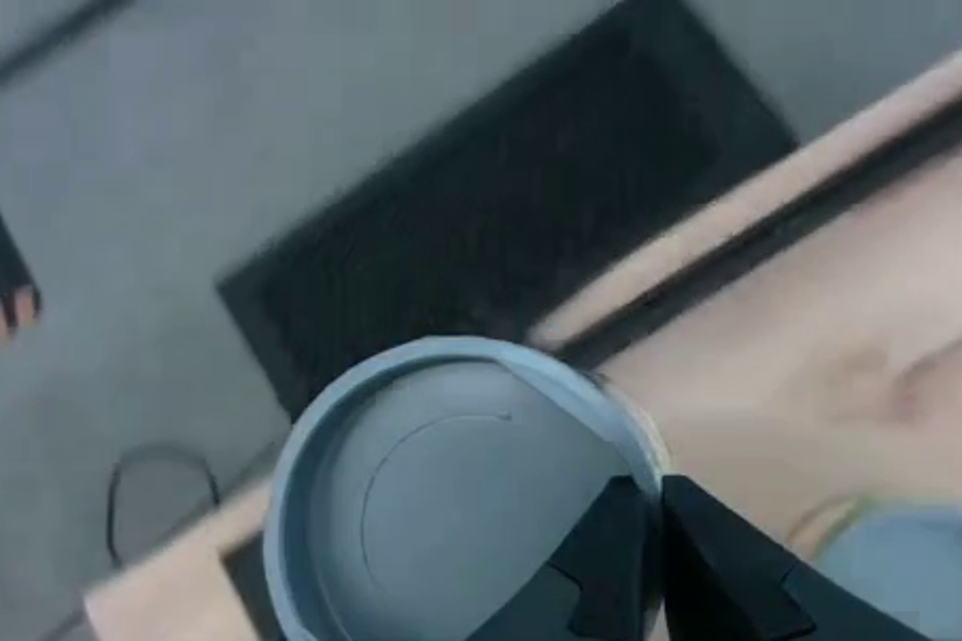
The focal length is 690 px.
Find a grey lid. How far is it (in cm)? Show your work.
Position in the image: (455, 453)
Edges: (275, 605), (576, 374)
Size in pixels = sqrt((576 - 275)**2 + (605 - 374)**2) = 379 px
True size ~ 6.2 cm
Distance from the camera = focal length * true size / size in pixels = 690 * 6.2 / 379 = 11.3 cm
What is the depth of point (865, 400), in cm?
39.3
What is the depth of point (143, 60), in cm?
145.0
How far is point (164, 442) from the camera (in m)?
1.331
